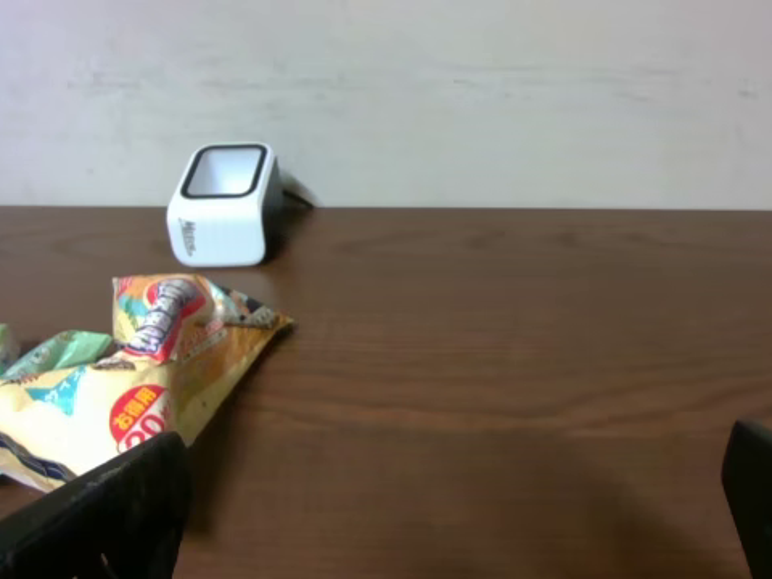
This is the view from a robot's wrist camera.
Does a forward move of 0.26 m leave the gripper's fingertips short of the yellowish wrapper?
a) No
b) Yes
a
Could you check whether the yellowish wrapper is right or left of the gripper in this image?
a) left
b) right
a
